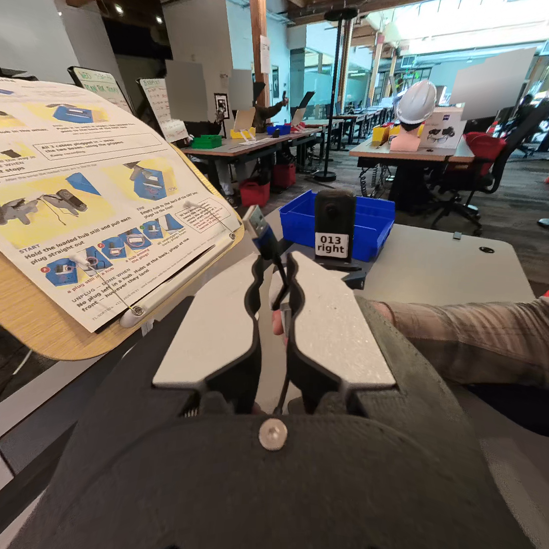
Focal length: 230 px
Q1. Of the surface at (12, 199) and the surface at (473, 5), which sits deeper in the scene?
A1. The surface at (473, 5).

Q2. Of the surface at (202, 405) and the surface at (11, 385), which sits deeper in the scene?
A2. The surface at (11, 385).

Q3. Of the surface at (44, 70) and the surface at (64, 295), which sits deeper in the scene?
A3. The surface at (44, 70).

